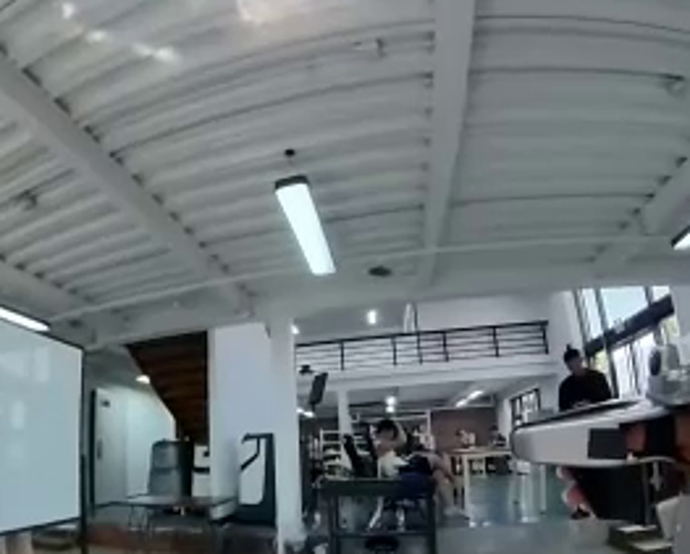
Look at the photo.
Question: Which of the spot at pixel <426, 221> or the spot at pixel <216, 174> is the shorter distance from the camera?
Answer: the spot at pixel <216, 174>

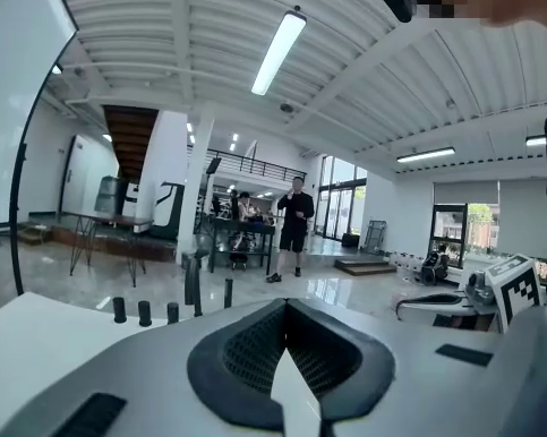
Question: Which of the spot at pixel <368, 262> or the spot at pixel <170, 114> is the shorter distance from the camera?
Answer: the spot at pixel <170, 114>

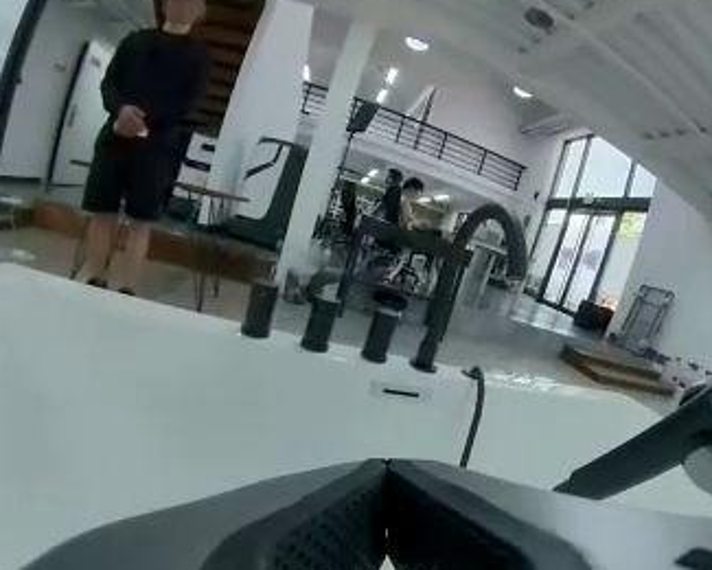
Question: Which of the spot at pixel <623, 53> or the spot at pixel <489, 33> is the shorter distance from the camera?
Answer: the spot at pixel <623, 53>

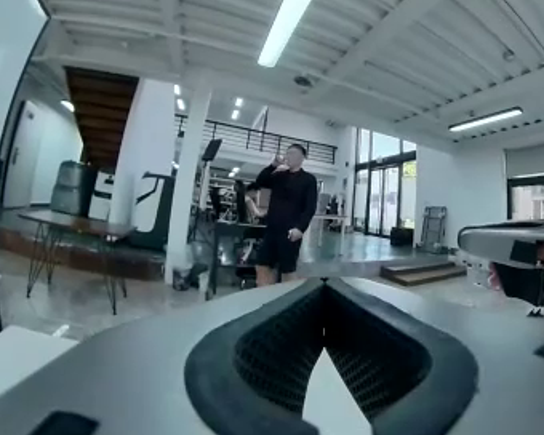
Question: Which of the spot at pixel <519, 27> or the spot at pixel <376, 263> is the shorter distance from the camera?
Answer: the spot at pixel <519, 27>

